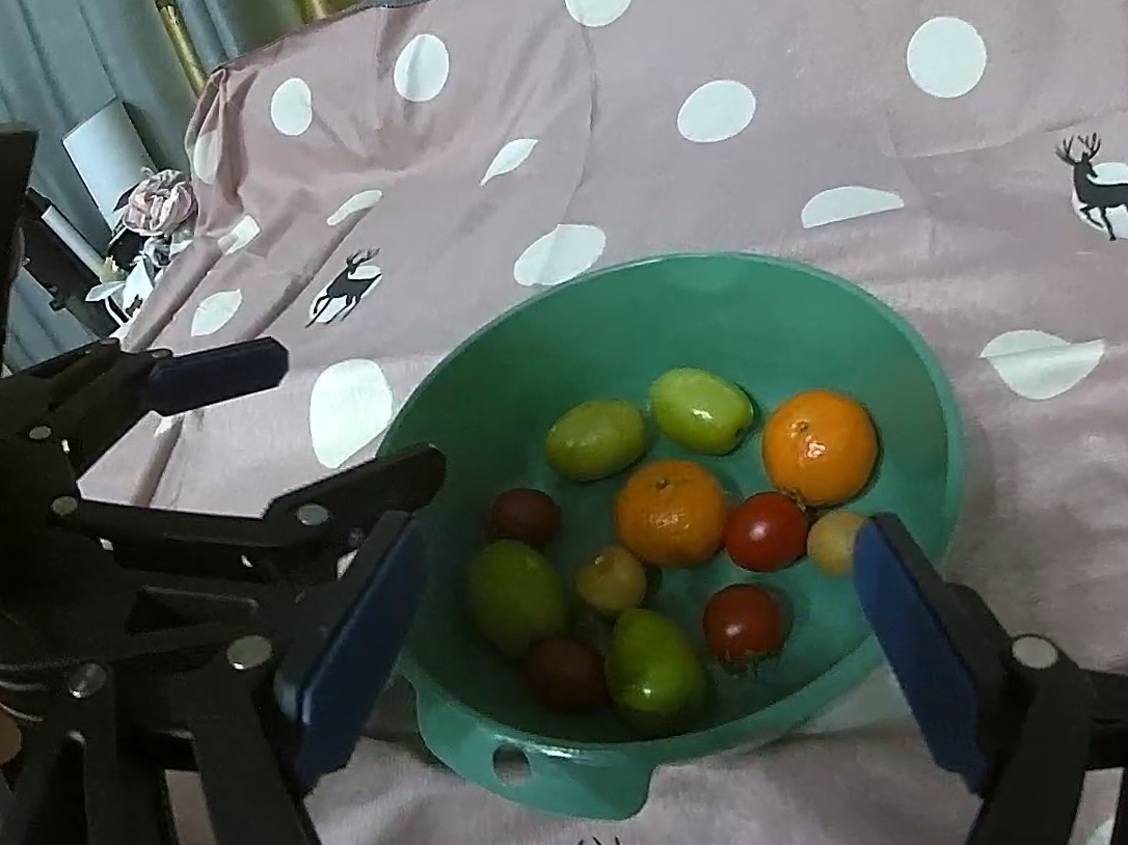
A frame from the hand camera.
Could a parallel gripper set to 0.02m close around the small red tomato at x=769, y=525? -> nope
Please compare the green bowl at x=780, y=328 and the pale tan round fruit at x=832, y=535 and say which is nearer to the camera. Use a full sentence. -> In this photo, of the green bowl at x=780, y=328 and the pale tan round fruit at x=832, y=535, the one closer to the camera is the pale tan round fruit.
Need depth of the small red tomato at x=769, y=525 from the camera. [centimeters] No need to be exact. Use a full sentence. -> Seen from the camera, the small red tomato at x=769, y=525 lies at a depth of 22cm.
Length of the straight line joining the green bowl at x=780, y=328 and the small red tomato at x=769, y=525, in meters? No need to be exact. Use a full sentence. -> The distance of the green bowl at x=780, y=328 from the small red tomato at x=769, y=525 is about 0.08m.
